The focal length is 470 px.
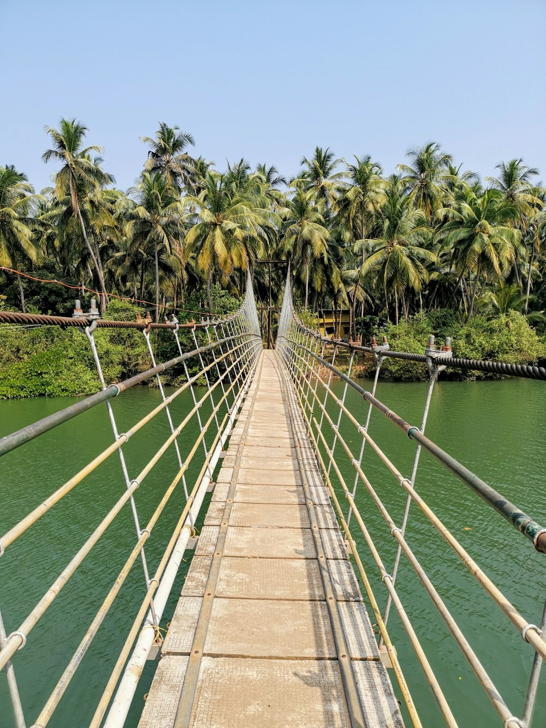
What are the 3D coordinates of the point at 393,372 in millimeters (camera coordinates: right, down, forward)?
(4896, 333, 19016)

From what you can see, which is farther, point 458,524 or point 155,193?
point 155,193

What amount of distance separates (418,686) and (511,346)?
18086 millimetres

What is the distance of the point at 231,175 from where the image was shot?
23094mm

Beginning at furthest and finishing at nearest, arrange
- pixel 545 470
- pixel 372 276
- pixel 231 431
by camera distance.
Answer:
pixel 372 276, pixel 545 470, pixel 231 431

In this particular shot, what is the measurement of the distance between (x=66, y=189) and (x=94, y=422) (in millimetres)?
10647

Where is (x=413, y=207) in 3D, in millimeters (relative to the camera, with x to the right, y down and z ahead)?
(7024, -7801, 23359)

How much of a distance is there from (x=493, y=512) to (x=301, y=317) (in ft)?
50.9

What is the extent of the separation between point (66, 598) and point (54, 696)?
3988mm

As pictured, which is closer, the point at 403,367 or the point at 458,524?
the point at 458,524

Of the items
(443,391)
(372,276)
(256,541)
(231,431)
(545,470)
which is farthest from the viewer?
(372,276)

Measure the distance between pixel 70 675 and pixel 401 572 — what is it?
4.16m

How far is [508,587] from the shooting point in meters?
4.44

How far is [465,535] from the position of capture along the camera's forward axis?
546 cm

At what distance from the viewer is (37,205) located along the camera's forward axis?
25.0 meters

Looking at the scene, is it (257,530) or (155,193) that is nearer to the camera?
(257,530)

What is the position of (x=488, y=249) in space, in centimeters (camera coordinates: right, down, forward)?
(815, -433, 1766)

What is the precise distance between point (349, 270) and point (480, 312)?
275 inches

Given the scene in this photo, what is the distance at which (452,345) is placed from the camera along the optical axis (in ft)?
60.0

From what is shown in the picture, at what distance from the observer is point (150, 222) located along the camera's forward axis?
18.3m

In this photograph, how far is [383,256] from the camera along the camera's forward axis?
19688 mm

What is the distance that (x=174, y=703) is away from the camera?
1.36 m

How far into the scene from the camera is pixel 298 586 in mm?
1986
